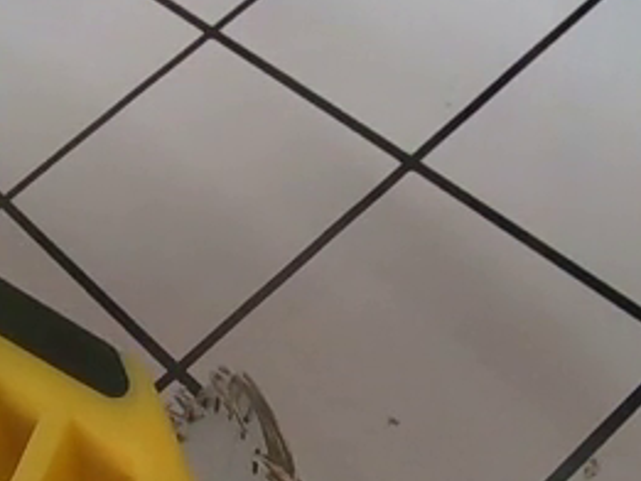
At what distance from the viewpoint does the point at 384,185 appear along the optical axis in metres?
0.31

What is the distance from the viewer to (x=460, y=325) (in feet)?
0.92

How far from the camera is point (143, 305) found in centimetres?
30.1

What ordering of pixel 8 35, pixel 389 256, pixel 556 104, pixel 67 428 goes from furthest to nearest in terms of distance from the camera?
1. pixel 8 35
2. pixel 556 104
3. pixel 389 256
4. pixel 67 428

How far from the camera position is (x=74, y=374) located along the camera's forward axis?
0.365 feet

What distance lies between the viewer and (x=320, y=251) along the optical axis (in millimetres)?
303

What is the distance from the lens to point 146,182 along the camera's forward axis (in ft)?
1.08

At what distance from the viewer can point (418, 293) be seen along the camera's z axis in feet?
0.95

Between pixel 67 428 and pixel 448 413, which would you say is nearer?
pixel 67 428

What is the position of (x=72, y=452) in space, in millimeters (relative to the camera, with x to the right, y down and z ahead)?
(-29, 25, 110)

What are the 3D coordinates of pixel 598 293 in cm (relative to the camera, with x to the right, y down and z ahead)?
(7.7, 1.5, 28.1)

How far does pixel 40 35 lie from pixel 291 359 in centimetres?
18.3

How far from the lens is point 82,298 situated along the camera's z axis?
0.31m

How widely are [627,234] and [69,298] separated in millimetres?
170

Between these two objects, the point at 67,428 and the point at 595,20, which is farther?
the point at 595,20

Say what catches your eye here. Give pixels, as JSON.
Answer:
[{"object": "keyring", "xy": [266, 467]}]

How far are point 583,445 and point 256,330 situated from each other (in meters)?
0.10
